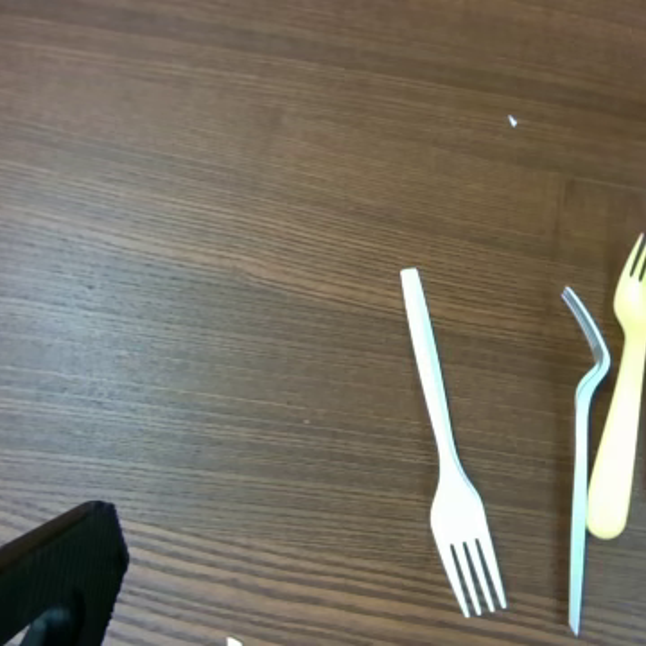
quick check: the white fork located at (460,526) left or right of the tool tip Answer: right
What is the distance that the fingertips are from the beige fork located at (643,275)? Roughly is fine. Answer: 269 mm
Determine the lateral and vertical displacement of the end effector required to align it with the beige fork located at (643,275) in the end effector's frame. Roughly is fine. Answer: 133 mm to the right, 45 mm down
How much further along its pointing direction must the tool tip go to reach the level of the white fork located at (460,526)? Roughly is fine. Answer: 136 mm
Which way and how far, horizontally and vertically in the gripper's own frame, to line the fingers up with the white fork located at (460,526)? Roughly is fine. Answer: 28 mm to the right, 137 mm down
